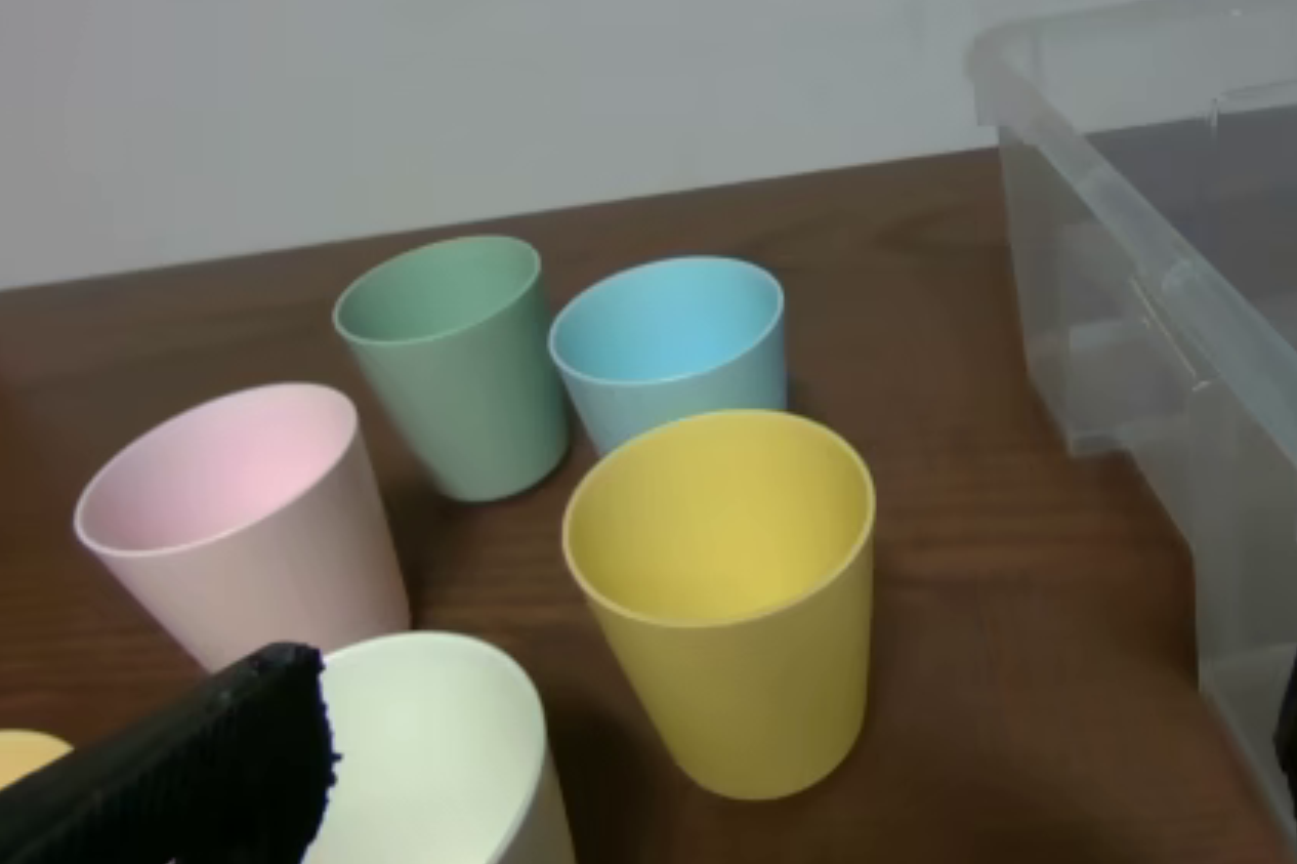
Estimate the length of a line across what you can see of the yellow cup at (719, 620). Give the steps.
Real size ≈ 10.0 cm
Opposite edges: (719, 413), (719, 791)
Size in the image = 791 - 413 = 378 px
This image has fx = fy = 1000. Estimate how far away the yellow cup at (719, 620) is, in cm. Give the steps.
Depth = focal length · real size / size in the image = 1000 · 10.0 / 378 = 26.5 cm
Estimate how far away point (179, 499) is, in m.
0.312
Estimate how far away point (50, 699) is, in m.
0.331
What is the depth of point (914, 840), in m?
0.251
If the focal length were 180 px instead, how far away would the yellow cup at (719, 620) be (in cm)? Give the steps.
Depth = focal length · real size / size in the image = 180 · 10.0 / 378 = 4.8 cm
